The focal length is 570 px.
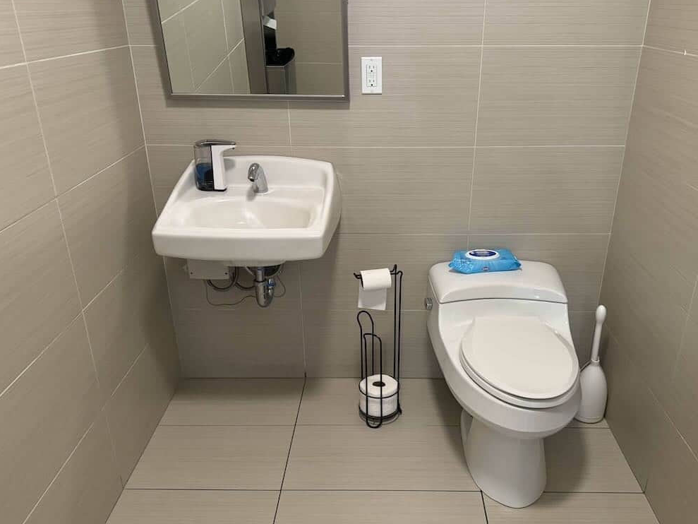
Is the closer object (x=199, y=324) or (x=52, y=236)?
(x=52, y=236)

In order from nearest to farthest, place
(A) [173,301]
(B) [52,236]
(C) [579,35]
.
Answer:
(B) [52,236], (C) [579,35], (A) [173,301]

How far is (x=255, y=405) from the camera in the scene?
214 centimetres

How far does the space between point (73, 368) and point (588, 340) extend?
1.73 meters

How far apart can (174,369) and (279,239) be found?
3.17 ft

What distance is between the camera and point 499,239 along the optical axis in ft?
6.53

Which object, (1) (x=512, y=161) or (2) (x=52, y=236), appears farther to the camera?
(1) (x=512, y=161)

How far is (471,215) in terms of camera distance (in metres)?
1.96

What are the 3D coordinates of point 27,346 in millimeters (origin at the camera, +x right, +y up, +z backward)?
(-708, -186, -1289)

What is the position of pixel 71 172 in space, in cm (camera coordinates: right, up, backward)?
(-69, 22, -147)

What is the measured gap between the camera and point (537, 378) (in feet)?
4.95

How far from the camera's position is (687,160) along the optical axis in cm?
144

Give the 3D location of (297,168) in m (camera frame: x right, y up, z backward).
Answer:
(-0.17, 0.30, -1.88)

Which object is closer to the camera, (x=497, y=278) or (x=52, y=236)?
(x=52, y=236)

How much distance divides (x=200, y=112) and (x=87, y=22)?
1.32 ft

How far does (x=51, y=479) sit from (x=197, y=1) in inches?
54.3

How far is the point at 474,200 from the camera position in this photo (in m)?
1.93

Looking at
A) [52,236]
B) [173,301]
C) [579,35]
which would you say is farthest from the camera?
[173,301]

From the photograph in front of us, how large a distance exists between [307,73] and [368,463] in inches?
49.2

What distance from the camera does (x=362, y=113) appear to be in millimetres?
1831

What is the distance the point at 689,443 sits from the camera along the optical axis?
1.42 m

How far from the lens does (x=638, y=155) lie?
1.73 metres

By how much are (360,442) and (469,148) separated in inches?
41.4
